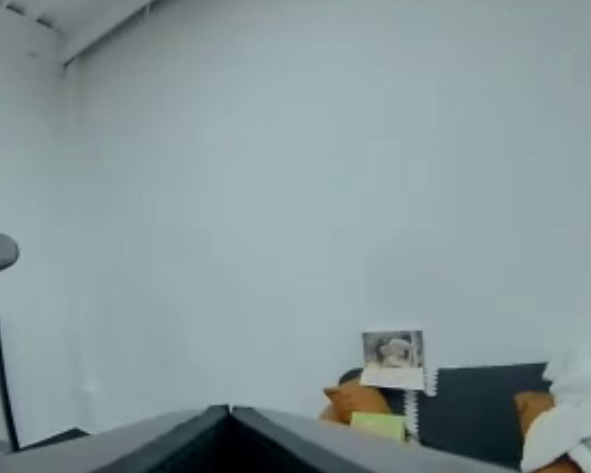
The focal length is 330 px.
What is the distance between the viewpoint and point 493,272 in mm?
1107

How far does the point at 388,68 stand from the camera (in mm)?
1278

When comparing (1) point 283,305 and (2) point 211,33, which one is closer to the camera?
(1) point 283,305

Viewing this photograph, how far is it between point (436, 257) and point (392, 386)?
0.473 metres

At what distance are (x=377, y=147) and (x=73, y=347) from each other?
214.6cm

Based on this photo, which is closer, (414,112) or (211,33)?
(414,112)

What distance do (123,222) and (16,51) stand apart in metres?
1.489

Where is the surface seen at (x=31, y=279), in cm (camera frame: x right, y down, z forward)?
(-160.3, 25.0, 161.4)

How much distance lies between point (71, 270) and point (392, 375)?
6.603ft

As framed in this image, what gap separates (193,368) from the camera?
1493 mm

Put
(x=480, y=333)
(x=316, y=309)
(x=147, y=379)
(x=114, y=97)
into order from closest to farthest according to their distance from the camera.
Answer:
(x=480, y=333)
(x=316, y=309)
(x=147, y=379)
(x=114, y=97)

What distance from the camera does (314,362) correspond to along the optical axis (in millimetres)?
1299

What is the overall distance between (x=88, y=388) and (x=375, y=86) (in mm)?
2345

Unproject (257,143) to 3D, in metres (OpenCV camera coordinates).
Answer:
(-0.164, -0.419, 1.458)

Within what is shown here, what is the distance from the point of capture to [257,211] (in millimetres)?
1433

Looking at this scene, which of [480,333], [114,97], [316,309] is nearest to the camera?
[480,333]

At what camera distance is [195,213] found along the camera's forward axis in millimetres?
1547

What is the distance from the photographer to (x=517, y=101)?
110.6 centimetres

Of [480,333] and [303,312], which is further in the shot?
[303,312]

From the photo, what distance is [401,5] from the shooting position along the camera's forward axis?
4.159 feet

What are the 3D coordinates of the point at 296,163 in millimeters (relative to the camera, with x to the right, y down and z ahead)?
(9, -307, 1388)

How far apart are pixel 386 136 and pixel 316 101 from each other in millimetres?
334

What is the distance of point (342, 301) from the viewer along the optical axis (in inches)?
50.46
